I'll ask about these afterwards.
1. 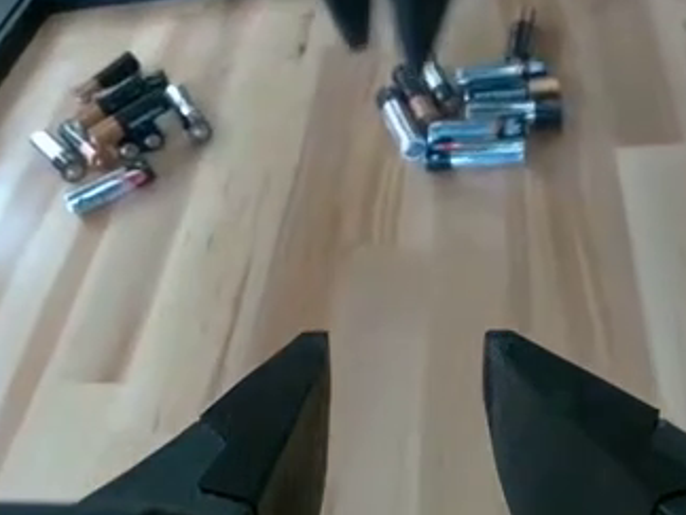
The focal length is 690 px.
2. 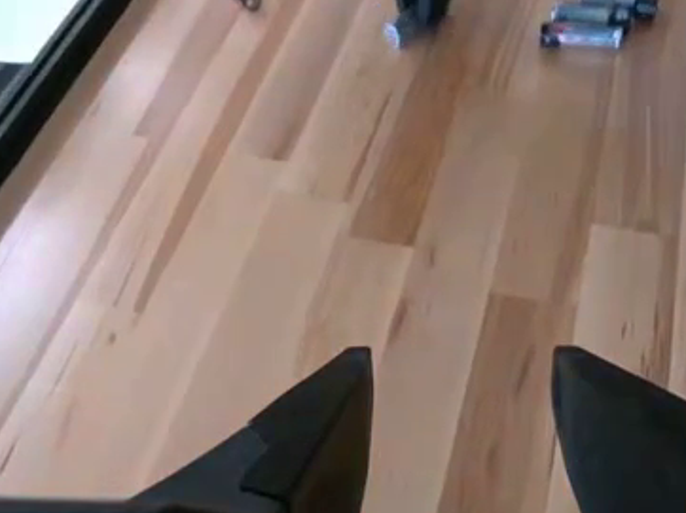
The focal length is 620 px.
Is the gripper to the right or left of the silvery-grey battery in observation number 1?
right
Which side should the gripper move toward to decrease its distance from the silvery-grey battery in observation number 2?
right
